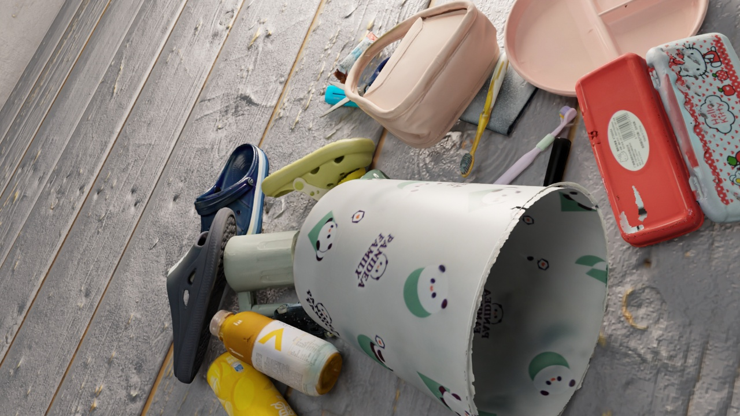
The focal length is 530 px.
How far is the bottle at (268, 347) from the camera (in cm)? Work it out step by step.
Opposite edges: (210, 321), (338, 378)
Physical size parallel to the image plane ≈ 18.3 cm
Size in the image = √((338 - 210)² + (378 - 321)²) = 140 px
Distance = focal length · physical size / size in the image = 530 · 18.3 / 140 = 69.3 cm
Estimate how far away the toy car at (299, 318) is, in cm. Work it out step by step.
Opposite edges: (274, 310), (333, 335)
Physical size parallel to the image plane ≈ 8.7 cm
Size in the image = √((333 - 274)² + (335 - 310)²) = 64 px
Distance = focal length · physical size / size in the image = 530 · 8.7 / 64 = 72.0 cm
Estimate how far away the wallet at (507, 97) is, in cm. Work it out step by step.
Opposite edges: (510, 65), (470, 123)
Physical size parallel to the image plane ≈ 9.5 cm
Size in the image = √((510 - 470)² + (123 - 65)²) = 70 px
Distance = focal length · physical size / size in the image = 530 · 9.5 / 70 = 71.9 cm
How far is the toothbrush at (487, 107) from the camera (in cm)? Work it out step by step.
Opposite edges: (505, 54), (462, 176)
Physical size parallel to the image plane ≈ 16.8 cm
Size in the image = √((505 - 462)² + (176 - 54)²) = 129 px
Distance = focal length · physical size / size in the image = 530 · 16.8 / 129 = 69.0 cm
